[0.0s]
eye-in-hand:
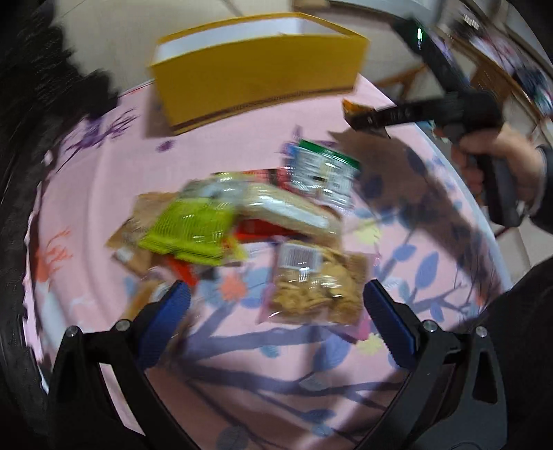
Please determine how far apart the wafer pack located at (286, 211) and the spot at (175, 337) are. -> The distance is about 6.3 inches.
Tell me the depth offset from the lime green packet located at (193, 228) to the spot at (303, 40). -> About 1.6 inches further away.
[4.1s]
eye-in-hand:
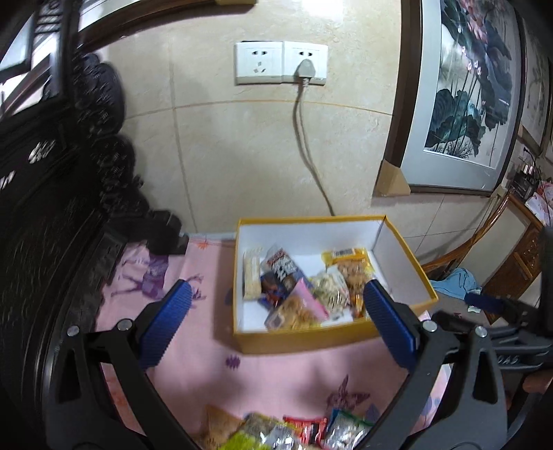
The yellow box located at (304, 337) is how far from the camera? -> That's 10.2 inches.
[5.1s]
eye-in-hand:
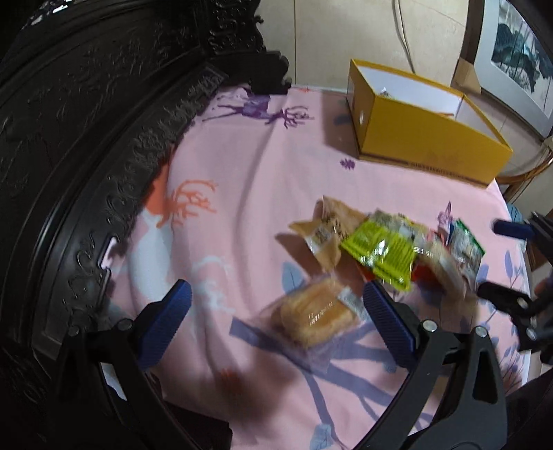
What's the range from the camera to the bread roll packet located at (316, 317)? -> Depth: 6.7 inches.
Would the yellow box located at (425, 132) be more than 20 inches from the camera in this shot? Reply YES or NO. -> NO.
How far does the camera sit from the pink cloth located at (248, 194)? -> I'd estimate 11.5 inches.
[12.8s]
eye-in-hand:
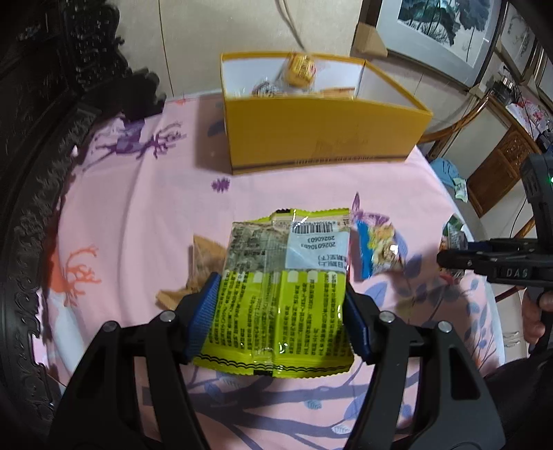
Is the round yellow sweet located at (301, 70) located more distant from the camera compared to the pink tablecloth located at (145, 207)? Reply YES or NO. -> YES.
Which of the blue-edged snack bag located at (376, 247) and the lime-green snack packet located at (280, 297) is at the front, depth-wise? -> The lime-green snack packet is nearer.
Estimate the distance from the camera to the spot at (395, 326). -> Its depth is about 2.7 inches.
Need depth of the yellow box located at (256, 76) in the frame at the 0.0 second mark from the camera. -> Its depth is about 9.6 inches.
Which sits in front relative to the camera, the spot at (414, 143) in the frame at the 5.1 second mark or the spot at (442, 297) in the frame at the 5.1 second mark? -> The spot at (442, 297) in the frame at the 5.1 second mark.
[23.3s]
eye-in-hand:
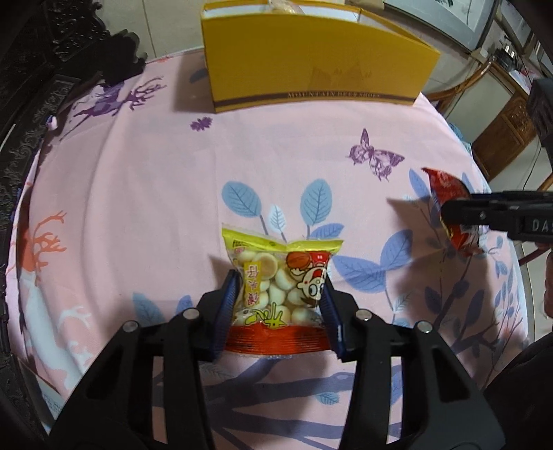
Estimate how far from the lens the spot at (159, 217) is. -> 6.6 inches or so.
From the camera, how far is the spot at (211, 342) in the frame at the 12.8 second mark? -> I'd estimate 3.7 inches.
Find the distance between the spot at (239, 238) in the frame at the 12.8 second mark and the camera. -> Approximately 5.2 inches.
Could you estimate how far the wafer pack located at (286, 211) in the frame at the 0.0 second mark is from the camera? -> Its depth is about 6.9 inches.
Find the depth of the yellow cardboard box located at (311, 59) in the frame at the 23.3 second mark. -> Somewhere near 7.2 inches.
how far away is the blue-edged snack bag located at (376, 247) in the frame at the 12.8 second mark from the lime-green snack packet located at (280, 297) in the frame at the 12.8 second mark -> Just about 7.0 inches.
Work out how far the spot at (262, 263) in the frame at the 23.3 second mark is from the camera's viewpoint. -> About 4.2 inches.
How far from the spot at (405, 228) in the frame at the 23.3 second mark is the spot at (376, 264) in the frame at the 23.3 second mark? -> I get 2.1 inches.
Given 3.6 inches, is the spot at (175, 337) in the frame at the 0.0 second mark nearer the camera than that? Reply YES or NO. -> NO.
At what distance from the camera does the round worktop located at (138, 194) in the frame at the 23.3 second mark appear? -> Somewhere near 7.0 inches.
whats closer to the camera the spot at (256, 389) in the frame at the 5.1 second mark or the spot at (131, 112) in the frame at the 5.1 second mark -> Should be the spot at (256, 389) in the frame at the 5.1 second mark.
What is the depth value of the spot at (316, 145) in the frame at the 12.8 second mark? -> Somewhere near 11.0 inches.
